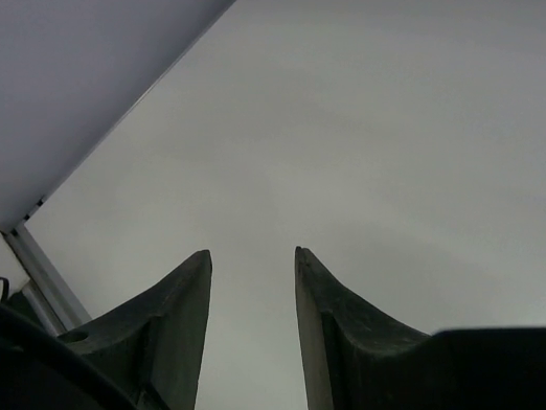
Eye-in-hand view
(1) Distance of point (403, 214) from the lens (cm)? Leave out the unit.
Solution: 36.9
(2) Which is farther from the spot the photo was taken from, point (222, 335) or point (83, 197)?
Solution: point (83, 197)
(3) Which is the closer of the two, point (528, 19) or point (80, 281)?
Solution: point (528, 19)
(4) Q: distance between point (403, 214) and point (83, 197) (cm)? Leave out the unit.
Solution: 45.0
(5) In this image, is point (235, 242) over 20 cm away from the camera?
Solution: yes
